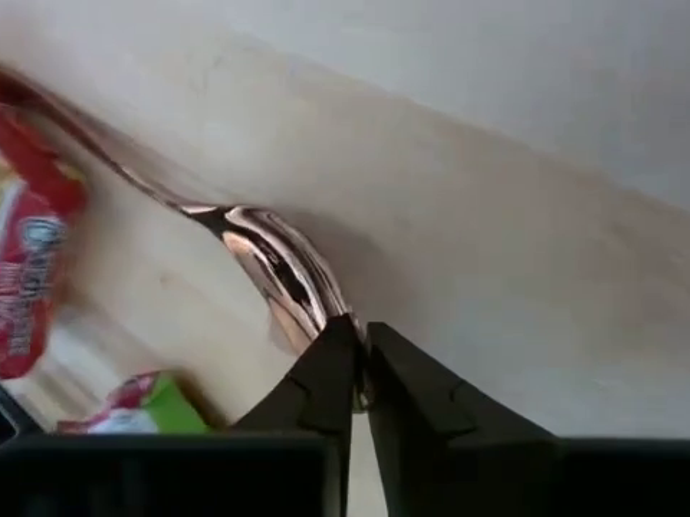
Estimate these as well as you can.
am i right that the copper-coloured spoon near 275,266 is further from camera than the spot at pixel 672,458 yes
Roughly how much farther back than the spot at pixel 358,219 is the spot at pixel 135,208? 0.049 meters
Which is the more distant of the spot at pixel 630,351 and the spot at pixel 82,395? the spot at pixel 82,395
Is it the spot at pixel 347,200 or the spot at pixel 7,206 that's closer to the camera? the spot at pixel 347,200
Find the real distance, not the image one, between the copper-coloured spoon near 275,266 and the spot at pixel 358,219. 0.025 meters
